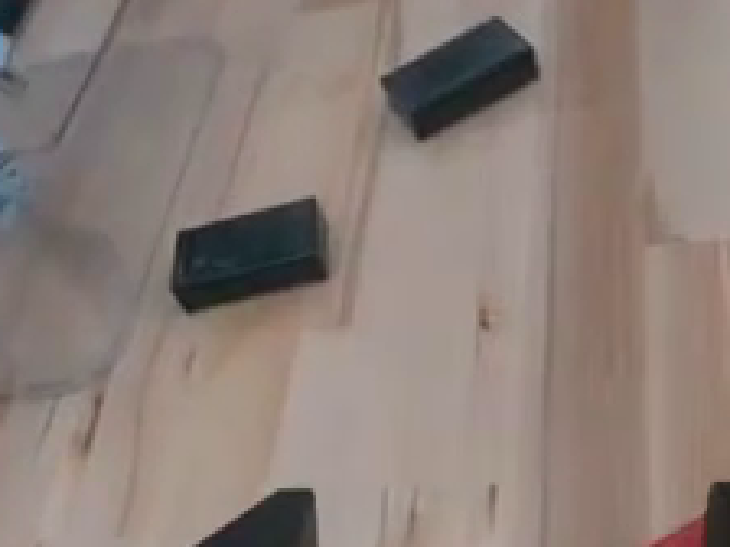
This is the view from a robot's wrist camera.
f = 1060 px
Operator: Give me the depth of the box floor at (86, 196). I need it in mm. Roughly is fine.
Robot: 516
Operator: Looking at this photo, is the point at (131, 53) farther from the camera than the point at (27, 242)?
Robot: yes
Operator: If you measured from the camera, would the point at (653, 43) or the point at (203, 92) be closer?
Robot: point at (653, 43)
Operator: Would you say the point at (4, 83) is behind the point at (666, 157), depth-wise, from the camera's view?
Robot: yes
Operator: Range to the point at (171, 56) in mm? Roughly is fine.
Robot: 577
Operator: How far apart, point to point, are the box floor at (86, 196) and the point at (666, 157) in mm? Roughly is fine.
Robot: 271
